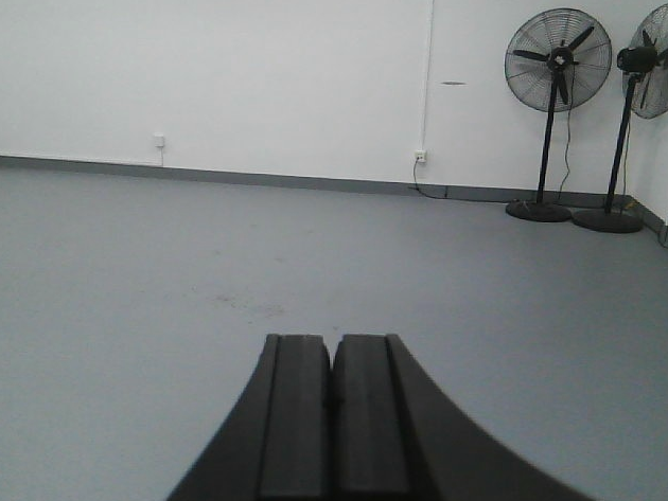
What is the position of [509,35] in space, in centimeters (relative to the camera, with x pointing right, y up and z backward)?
(115.6, 142.3, -345.2)

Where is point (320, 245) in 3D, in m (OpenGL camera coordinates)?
(-0.073, 0.030, -2.917)

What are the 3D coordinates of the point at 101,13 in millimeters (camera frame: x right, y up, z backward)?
(-1752, 1793, -3936)

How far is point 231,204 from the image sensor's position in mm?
3644

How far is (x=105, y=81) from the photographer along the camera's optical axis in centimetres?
413.6

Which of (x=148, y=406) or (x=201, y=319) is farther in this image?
(x=201, y=319)

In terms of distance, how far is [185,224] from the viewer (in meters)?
3.241

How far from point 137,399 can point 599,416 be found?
4.558ft

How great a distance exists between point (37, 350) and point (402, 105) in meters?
2.775

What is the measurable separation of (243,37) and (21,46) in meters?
1.874

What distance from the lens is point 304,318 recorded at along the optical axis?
213.7 centimetres

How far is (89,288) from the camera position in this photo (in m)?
2.374

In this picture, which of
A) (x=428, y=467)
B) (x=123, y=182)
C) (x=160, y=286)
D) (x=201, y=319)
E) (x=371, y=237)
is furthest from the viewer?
(x=123, y=182)

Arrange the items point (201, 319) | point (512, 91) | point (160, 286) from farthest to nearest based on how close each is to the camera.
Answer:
point (512, 91) > point (160, 286) > point (201, 319)

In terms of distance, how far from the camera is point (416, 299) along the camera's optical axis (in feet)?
7.605

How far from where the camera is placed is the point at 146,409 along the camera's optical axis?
1.595m

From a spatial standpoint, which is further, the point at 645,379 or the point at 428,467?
the point at 645,379

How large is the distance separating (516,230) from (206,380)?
2203 millimetres

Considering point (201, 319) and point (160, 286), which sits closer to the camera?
point (201, 319)

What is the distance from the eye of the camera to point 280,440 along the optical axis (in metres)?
0.096

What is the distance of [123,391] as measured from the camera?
65.99 inches

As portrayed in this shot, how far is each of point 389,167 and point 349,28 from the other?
1.023m

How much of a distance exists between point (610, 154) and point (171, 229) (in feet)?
9.464
